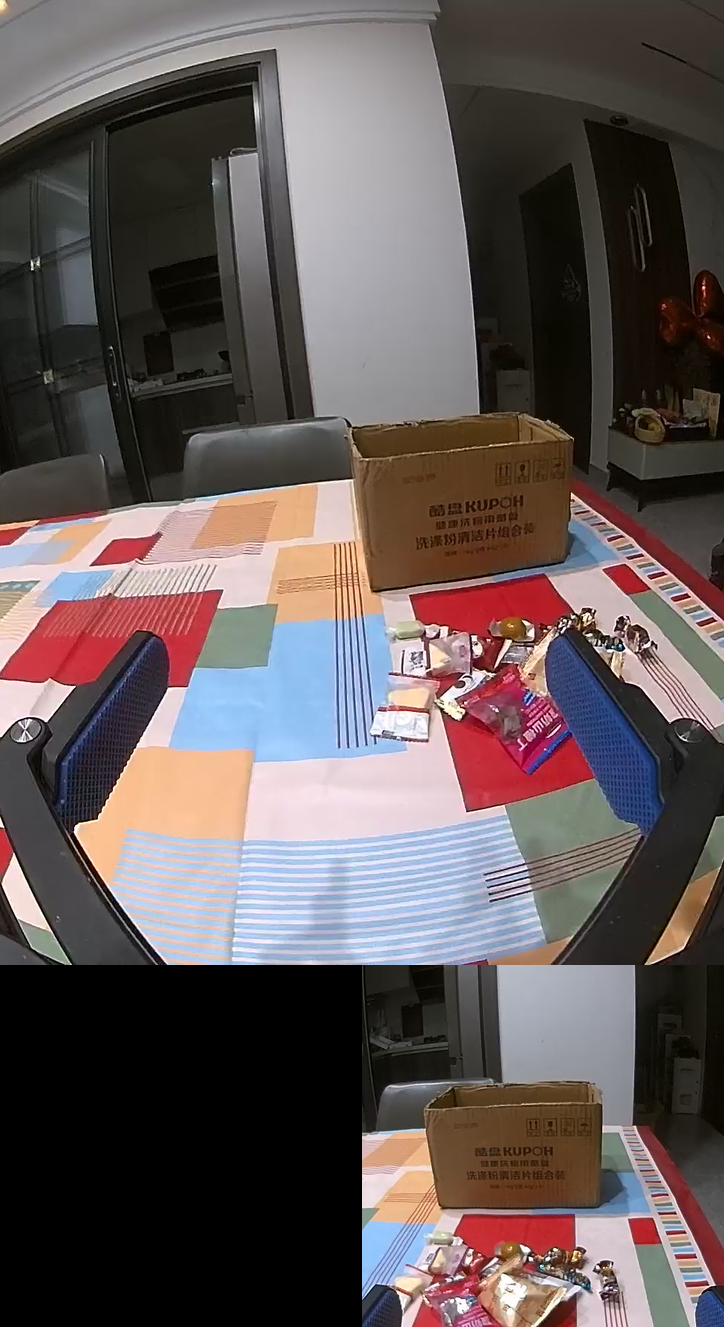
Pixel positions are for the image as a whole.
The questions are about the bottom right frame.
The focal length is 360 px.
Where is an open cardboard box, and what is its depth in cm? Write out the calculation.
Pixel: (514, 1149)
Endpoints: (428, 1147), (601, 1143)
Size in pixels = √((601 − 428)² + (1147 − 1143)²) = 173 px
Physical size ≈ 23.1 cm
Depth = focal length × physical size / size in pixels = 360 × 23.1 / 173 = 48.1 cm
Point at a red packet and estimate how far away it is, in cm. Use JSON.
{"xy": [465, 1319], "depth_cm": 29.8}
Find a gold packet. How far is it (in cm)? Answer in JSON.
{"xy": [524, 1299], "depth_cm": 31.0}
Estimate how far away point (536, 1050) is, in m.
1.517
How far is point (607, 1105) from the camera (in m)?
1.611
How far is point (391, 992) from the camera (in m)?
3.356
